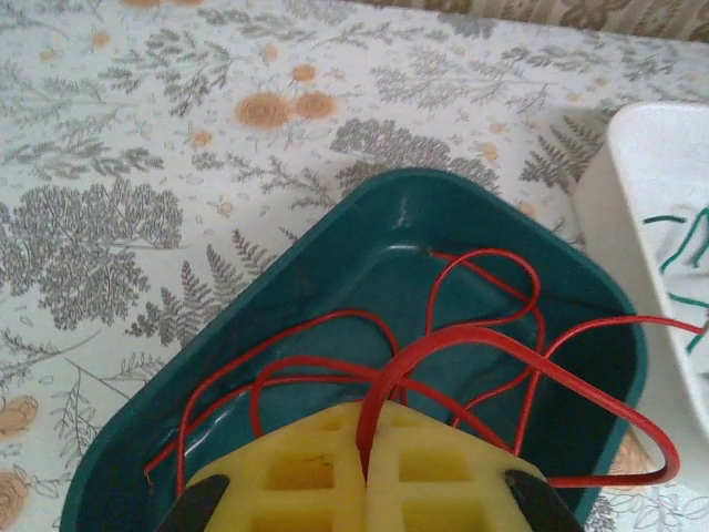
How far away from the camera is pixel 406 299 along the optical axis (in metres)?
0.266

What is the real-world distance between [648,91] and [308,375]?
0.399 meters

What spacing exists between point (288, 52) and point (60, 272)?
24.8cm

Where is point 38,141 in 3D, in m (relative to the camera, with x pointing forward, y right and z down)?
(0.301, -0.226, -0.088)

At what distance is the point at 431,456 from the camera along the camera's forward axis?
0.071 m

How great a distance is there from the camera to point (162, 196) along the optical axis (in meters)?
0.289

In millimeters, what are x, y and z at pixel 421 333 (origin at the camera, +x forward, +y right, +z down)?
(258, 38, 40)

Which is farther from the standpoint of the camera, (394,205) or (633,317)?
(394,205)

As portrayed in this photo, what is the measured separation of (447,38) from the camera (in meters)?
0.399

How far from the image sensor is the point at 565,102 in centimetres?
37.4

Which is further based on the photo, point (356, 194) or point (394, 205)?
point (394, 205)

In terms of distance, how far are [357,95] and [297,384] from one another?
236 mm

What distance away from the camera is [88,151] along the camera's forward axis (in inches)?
11.85

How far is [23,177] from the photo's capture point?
286 millimetres

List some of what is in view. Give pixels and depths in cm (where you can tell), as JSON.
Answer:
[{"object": "red cable", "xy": [487, 333]}, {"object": "teal tray", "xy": [366, 200], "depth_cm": 22.9}]

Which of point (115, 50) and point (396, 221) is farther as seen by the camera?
point (115, 50)

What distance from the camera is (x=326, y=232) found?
0.214 metres

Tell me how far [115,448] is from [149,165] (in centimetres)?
20.3
